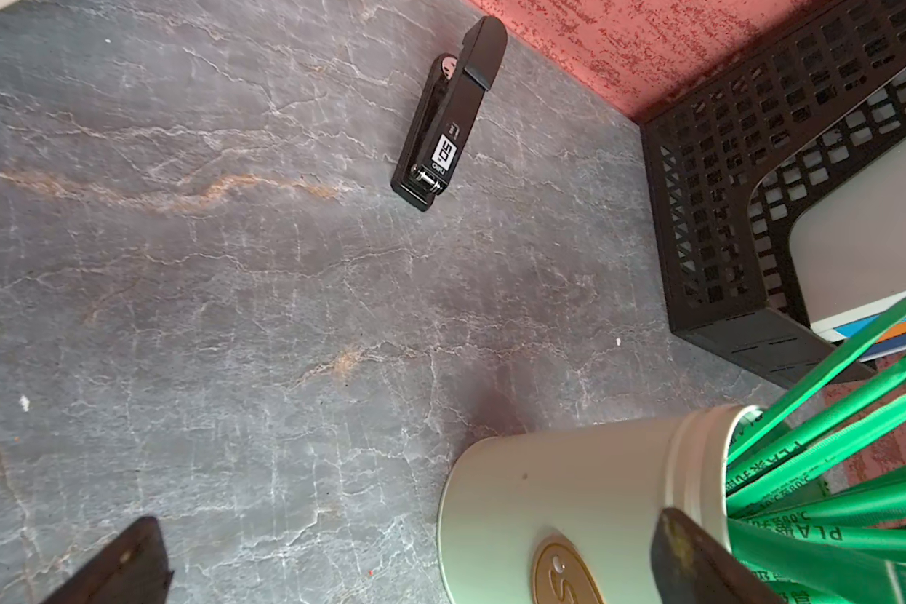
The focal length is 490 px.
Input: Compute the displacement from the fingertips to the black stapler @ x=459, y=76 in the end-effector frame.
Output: Right: 37mm, up: 40mm, forward: 304mm
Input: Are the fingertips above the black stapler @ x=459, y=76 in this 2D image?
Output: No
